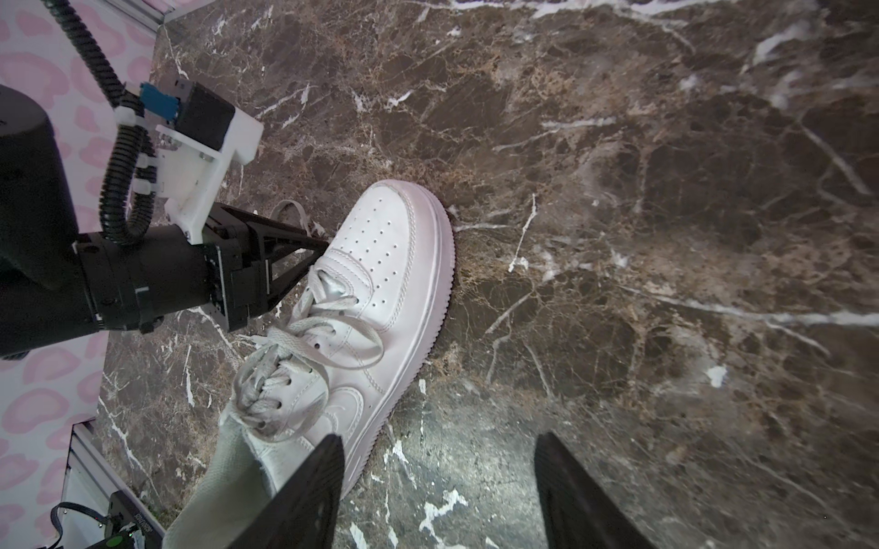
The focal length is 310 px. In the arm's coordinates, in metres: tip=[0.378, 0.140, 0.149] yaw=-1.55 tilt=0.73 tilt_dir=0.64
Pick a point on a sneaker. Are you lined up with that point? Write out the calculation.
Sneaker: at (331, 370)
Going straight down, the gripper lands at: (526, 371)
Error right in the picture ≈ -0.115 m
Error up in the picture ≈ 0.003 m
Picture right, in the arm's axes = (cos(yaw), sin(yaw)) = (cos(-1.55), sin(-1.55)) = (0.021, -1.000)
Picture up, in the arm's axes = (-sin(yaw), cos(yaw)) = (1.000, 0.021)
Move = error right × picture right + error up × picture up = -0.115 × (0.021, -1.000) + 0.003 × (1.000, 0.021) = (0.001, 0.115) m
Target = tip + move = (0.378, 0.140) + (0.001, 0.115) = (0.379, 0.255) m
Length of the move = √(0.001² + 0.115²) = 0.115 m
Lined up (within 0.02 m)? 0.115 ≥ 0.02, so no
